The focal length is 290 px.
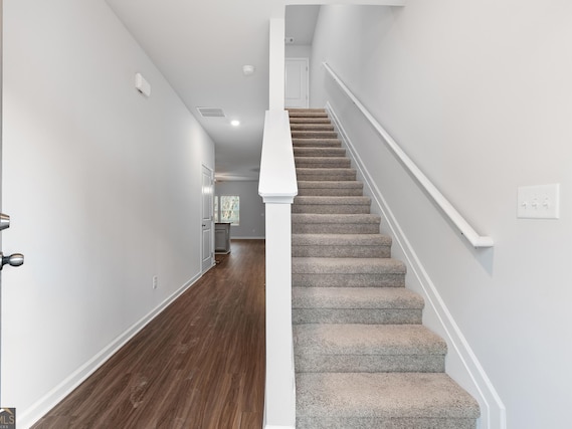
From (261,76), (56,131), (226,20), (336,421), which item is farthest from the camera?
(261,76)

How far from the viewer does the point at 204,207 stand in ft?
17.6

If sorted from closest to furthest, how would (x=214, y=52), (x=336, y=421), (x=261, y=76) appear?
(x=336, y=421) → (x=214, y=52) → (x=261, y=76)

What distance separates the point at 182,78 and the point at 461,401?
12.3 ft

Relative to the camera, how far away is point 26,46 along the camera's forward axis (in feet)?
4.55

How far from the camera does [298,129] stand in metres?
4.25

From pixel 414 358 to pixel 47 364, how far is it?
1.98 m

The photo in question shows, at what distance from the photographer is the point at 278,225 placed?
4.36ft

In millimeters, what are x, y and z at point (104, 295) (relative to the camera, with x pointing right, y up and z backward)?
(-1329, -593, -2058)

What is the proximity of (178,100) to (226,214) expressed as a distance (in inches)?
354

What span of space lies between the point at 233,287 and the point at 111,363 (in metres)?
2.25

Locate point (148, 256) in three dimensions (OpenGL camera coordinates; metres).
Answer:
(-1.37, -0.42, -2.82)

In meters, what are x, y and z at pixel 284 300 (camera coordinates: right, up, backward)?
(-0.01, -0.40, -1.33)

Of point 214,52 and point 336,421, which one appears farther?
point 214,52

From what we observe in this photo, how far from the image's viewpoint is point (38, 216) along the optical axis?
1.47 metres

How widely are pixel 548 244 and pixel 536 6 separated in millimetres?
875

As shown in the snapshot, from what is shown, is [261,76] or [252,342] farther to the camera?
[261,76]

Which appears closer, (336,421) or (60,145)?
(336,421)

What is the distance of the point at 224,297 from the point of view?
12.1ft

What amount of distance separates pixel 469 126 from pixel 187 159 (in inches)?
142

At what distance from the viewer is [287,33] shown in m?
6.21

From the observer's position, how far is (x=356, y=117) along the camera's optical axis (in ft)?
10.7

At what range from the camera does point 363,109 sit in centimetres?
284
